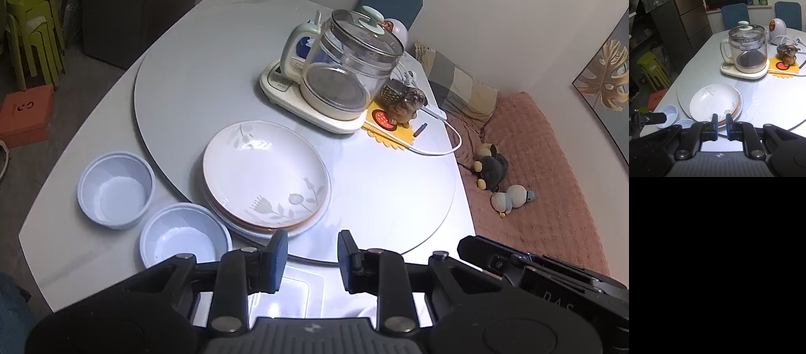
**Compared to the point at (723, 52), how much farther from the lens is the point at (724, 27)? Reply in plain English.**
The point at (724, 27) is farther by 123.4cm.

**Which is farther out, the point at (793, 114) or the dog figurine at (788, 55)? Reply in plain English.**
The dog figurine at (788, 55), by depth.

**The small white appliance at (777, 31) — depth? Reply in plain English.**
It's 63.6cm away.

**What's farther from the viewpoint: the point at (661, 53) or the point at (733, 5)? Reply in plain English.**
The point at (661, 53) is the farther one.

**Camera-to-point at (667, 131) range? Reply in plain English.**
8.4cm from the camera.

